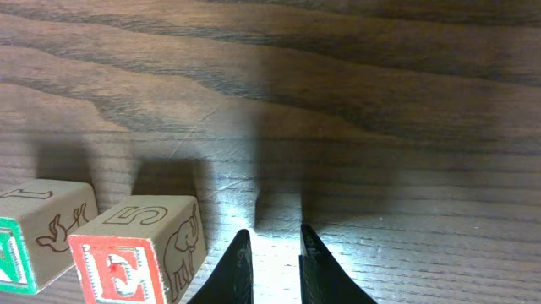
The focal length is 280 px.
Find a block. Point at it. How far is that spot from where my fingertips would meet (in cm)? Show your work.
Where the fingertips would meet: at (267, 251), depth ≈ 9.5 cm
Block: at (47, 206), depth ≈ 9.6 cm
Ahead = object depth - fingertip depth = 9.6 - 9.5 = 0.1 cm
Right of the fingertips ≈ -7.8 cm
Down from the fingertips ≈ -1.5 cm
Total distance = √(ahead² + right² + down²) = √(0.1² + (-7.8)² + (-1.5)²) = 7.9 cm
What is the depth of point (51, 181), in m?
0.115
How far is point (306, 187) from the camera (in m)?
0.098
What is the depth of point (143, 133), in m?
0.104
